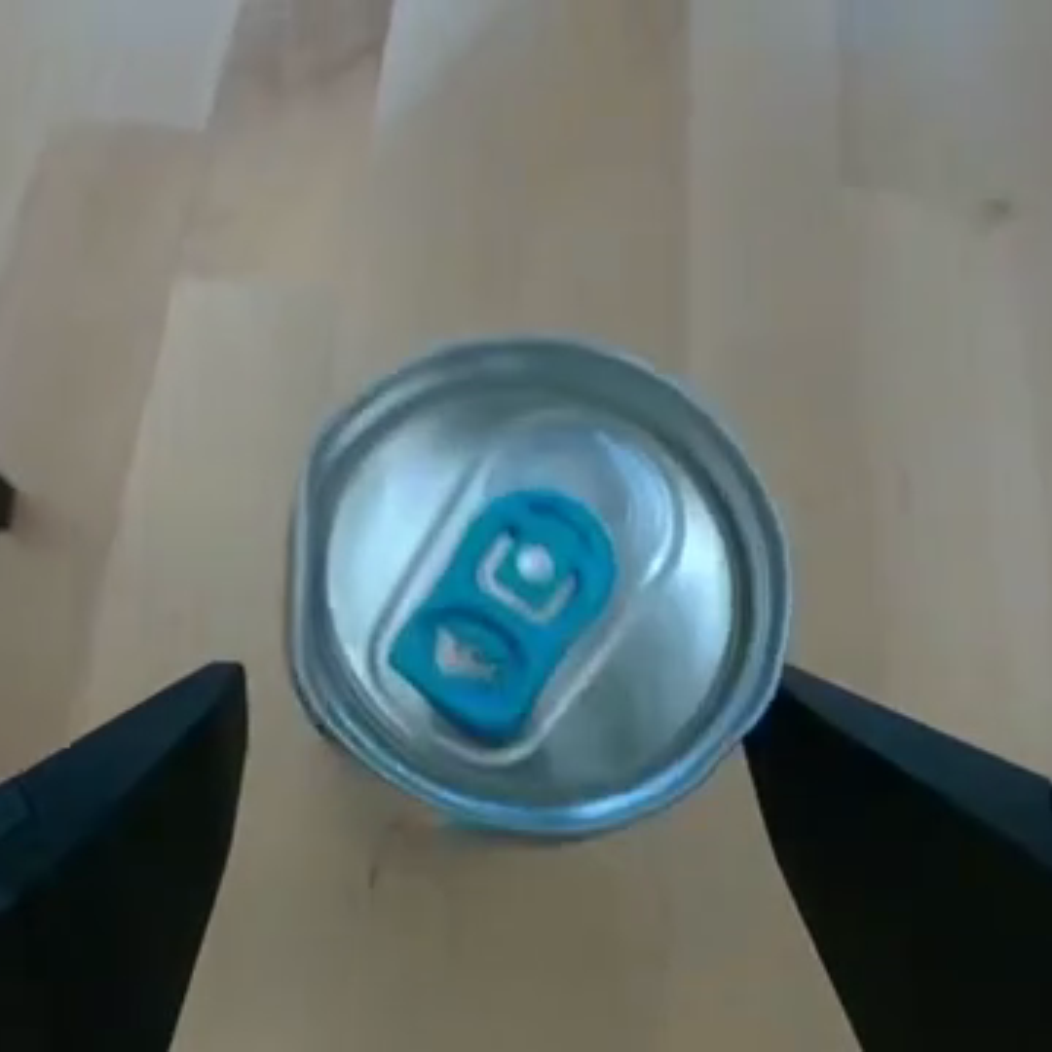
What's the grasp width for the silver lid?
roughly 49 mm

